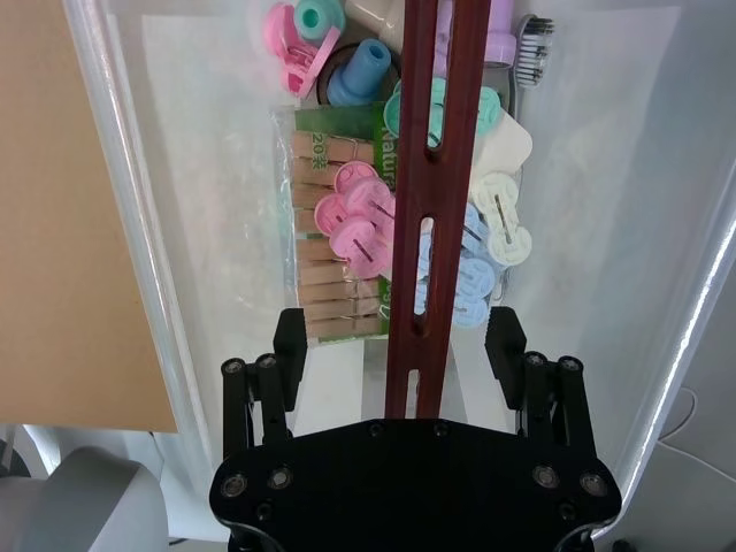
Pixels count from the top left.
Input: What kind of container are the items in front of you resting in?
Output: They are in a translucent, whitish plastic bin.
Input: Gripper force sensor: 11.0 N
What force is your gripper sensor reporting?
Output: 11.0 N
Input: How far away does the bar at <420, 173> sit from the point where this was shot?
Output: Estimated at 106 millimeters.
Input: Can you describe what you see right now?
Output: I see my black two-fingered gripper over a translucent plastic bin holding a long dark red slotted bar, a packet of wooden pegs, pink, blue, green and white plastic pieces, and a brush.
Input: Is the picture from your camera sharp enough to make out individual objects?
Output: Yes, the image is a little soft, but individual objects are clear enough to make out.
